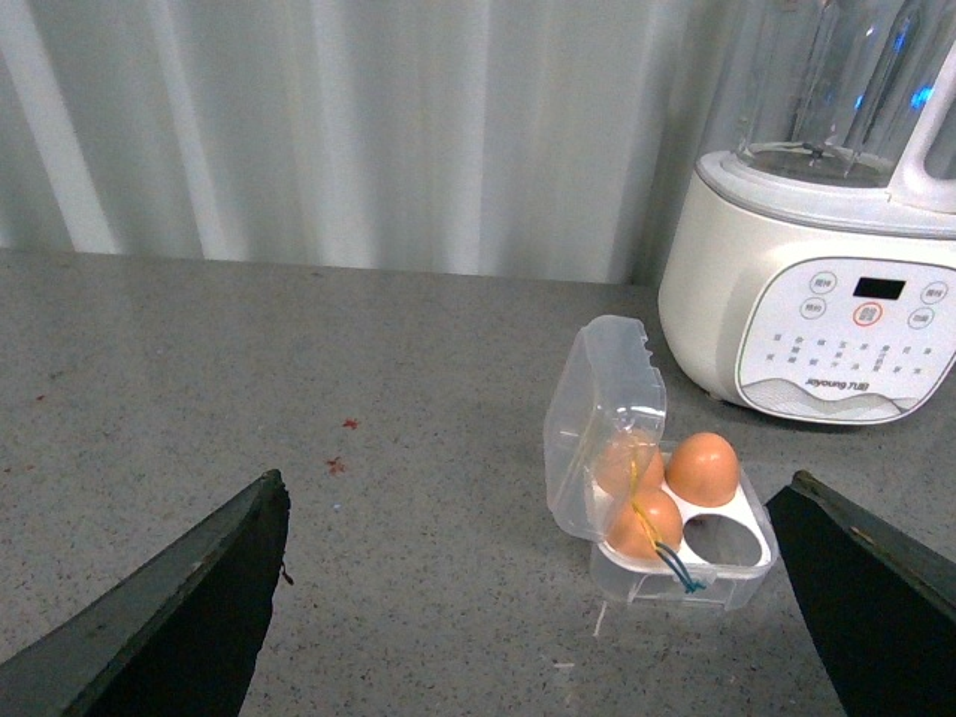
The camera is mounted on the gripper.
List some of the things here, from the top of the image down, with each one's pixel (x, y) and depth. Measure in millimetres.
- white curtain: [511, 138], 625 mm
- white blender: [810, 274], 397 mm
- clear plastic egg carton: [610, 387], 274 mm
- brown egg: [704, 469], 351 mm
- brown egg: [613, 469], 285 mm
- brown egg: [628, 535], 311 mm

